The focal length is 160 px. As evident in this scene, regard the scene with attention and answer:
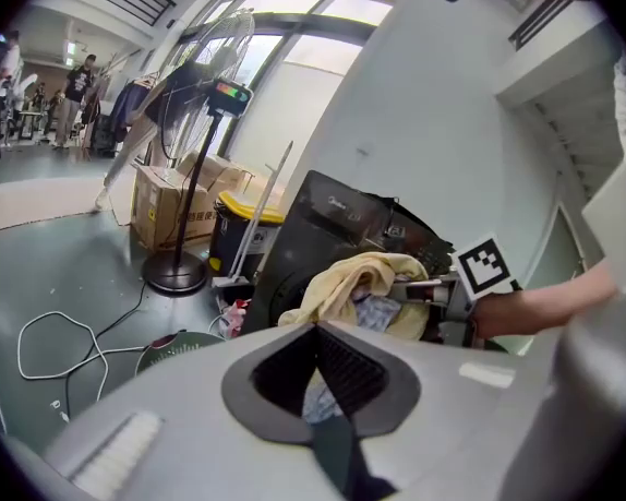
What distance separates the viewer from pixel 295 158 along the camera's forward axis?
132.4cm

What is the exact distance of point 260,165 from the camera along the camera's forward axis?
1410 millimetres

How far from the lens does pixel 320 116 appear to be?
1.19m

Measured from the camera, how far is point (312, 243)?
0.42 metres

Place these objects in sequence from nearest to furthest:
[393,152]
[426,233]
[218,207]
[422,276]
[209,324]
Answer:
1. [422,276]
2. [426,233]
3. [209,324]
4. [218,207]
5. [393,152]

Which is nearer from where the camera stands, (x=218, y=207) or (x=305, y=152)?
(x=218, y=207)

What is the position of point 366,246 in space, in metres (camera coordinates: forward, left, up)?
(0.385, -0.130, 0.010)

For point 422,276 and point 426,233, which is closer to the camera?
point 422,276

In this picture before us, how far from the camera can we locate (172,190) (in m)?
0.75

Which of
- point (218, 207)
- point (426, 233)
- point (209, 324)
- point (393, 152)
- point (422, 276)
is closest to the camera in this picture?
point (422, 276)

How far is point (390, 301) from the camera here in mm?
236

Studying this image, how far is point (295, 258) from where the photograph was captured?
0.44m

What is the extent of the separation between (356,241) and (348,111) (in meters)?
1.07

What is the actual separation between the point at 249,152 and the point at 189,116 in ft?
3.57

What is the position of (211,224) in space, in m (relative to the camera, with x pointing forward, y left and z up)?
(1.212, 0.839, 0.212)

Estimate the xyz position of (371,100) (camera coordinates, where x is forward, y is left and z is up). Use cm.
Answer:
(85.6, -41.0, 102.6)

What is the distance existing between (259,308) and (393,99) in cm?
146.8

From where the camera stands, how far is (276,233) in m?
1.10

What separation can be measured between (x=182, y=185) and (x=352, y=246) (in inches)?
43.64

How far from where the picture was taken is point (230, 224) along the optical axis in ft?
2.98

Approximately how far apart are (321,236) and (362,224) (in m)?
0.10

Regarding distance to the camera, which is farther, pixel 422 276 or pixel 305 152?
pixel 305 152

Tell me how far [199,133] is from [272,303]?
2.13 metres
